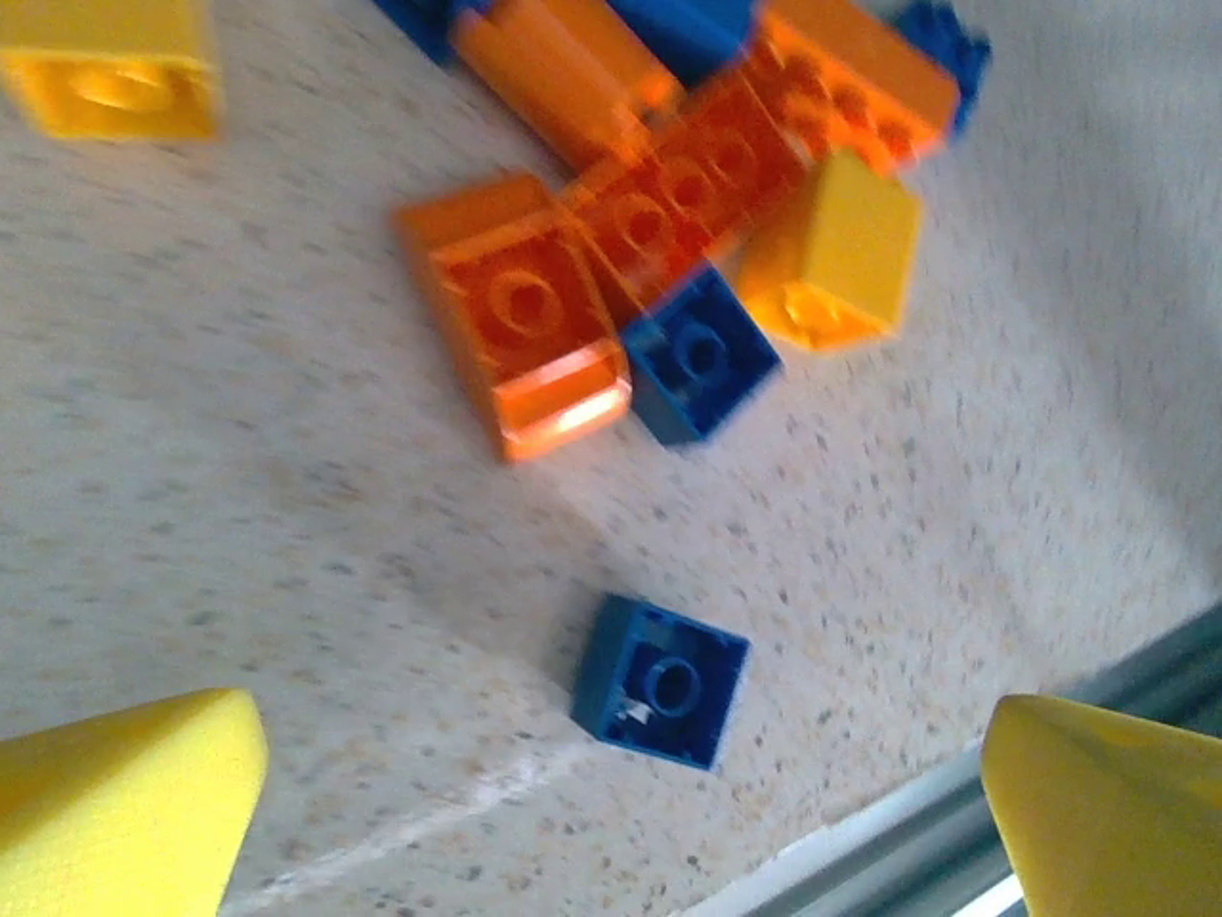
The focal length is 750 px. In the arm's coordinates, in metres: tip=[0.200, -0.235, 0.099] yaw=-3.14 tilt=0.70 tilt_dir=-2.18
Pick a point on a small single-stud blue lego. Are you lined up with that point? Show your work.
Small single-stud blue lego: at (659, 681)
Going straight down, the gripper lands at: (459, 631)
Error right in the picture ~ 0.044 m
Error up in the picture ~ -0.012 m
Picture right, in the arm's axes = (cos(yaw), sin(yaw)) = (cos(-3.14), sin(-3.14)) = (-1.000, -0.002)
Picture up, in the arm's axes = (-sin(yaw), cos(yaw)) = (0.002, -1.000)
Move = error right * picture right + error up * picture up = 0.044 * (-1.000, -0.002) + (-0.012) * (0.002, -1.000) = (-0.044, 0.012) m
Goal = tip + move = (0.200, -0.235) + (-0.044, 0.012) = (0.156, -0.223) m
Length of the move = sqrt((-0.044)**2 + 0.012**2) = 0.046 m
Lined up (within 0.02 m)? 0.046 >= 0.02, so no
